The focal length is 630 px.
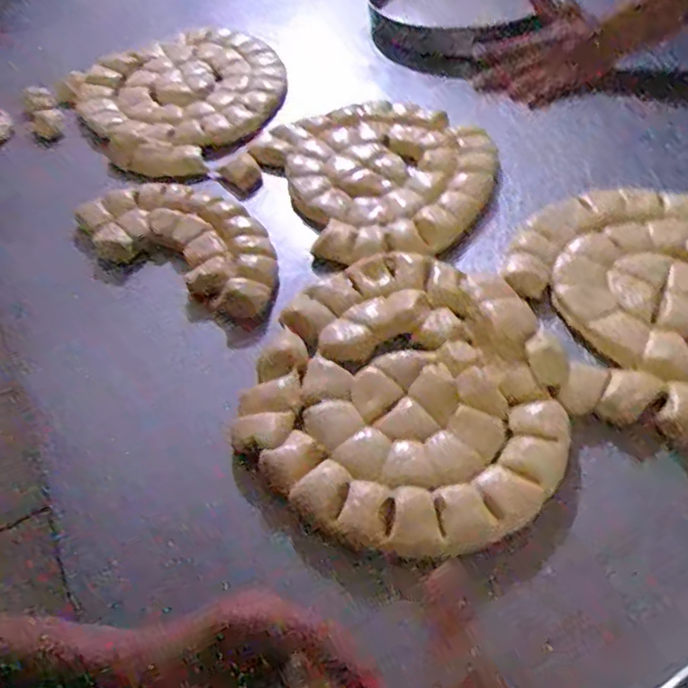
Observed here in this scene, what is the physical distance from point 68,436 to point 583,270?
523mm

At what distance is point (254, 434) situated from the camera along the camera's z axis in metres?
0.54

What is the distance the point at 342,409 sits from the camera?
1.794ft

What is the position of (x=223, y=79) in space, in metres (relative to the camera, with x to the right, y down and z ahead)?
(-0.179, -0.393, 0.943)

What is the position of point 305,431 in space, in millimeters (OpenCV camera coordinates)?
(-32, 74, 533)

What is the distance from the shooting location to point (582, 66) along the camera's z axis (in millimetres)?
841

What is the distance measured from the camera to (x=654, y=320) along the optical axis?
579mm

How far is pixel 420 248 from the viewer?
680 millimetres

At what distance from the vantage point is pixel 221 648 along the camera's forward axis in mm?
425

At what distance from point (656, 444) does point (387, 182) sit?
1.344 feet

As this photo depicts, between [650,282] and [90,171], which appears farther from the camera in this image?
[90,171]

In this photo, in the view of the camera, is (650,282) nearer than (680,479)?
No

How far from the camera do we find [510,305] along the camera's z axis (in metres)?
0.58

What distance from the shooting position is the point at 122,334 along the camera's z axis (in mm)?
656

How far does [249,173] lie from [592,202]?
0.41 metres

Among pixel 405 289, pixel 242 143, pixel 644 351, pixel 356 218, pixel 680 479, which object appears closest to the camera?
pixel 680 479

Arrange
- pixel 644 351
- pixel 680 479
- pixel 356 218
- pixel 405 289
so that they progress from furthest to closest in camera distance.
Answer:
pixel 356 218 → pixel 405 289 → pixel 644 351 → pixel 680 479

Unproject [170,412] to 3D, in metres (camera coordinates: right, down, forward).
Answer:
(-0.165, 0.065, 0.603)

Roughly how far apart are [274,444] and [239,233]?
271mm

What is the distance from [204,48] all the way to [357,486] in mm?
801

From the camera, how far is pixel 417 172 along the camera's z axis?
2.450 ft

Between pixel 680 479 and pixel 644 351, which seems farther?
pixel 644 351

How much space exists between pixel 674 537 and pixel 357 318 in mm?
317
